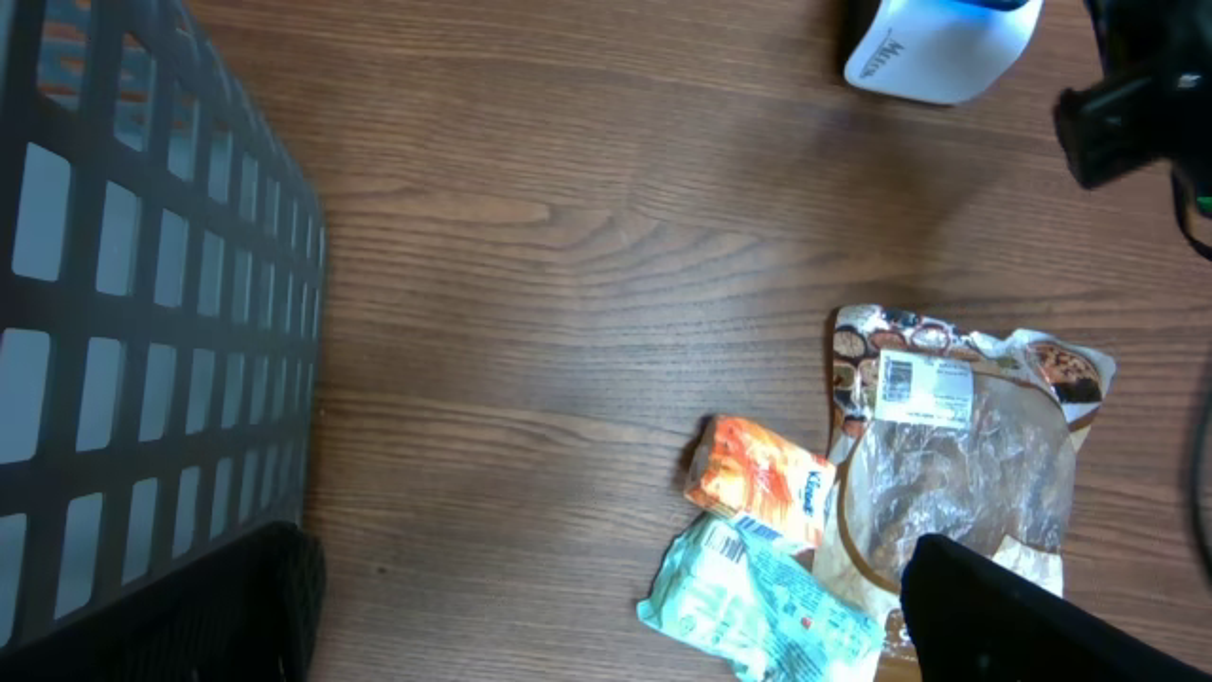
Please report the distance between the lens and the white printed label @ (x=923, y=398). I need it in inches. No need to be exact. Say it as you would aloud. Thirteen inches.
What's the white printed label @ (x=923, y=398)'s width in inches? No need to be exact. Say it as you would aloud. Two inches.
